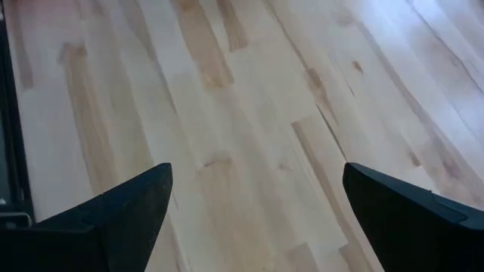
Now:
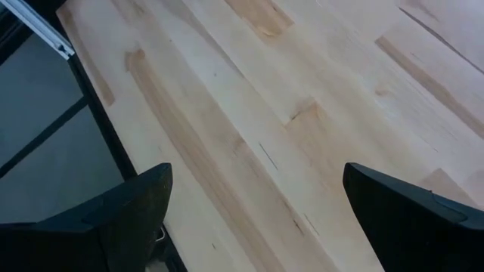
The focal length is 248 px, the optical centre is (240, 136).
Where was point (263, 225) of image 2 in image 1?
hidden
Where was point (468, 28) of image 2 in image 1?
[353, 138]
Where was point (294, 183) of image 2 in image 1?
[188, 225]
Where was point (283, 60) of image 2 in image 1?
[215, 111]
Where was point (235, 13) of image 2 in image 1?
[189, 53]
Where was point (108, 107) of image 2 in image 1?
[22, 91]
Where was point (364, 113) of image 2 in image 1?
[265, 180]
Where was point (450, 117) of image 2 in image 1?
[325, 203]
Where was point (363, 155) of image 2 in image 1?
[254, 215]
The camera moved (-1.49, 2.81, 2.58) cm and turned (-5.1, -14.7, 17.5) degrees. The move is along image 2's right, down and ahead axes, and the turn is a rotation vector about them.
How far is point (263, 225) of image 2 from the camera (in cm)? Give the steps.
Match in image 1: hidden, so can't triangulate
Estimated depth ≈ 26.4 cm
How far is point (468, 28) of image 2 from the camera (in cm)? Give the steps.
Match in image 1: (353, 138)
Lens distortion: small
Without the rotation = (353, 138) rotated by (5.1, 14.7, -17.5) degrees = (433, 63)
Shift in x = 433 - 468 = -35 px
Pixels from centre = 433 - 240 = 193 px
Depth = (focal length × move right - pixels from centre × move ahead) / shift = (248 × (-1.49) - 193 × 2.58) / (-35) = (-369.52 - 497.94) / (-35) = -867.46 / (-35) = 24.8 cm
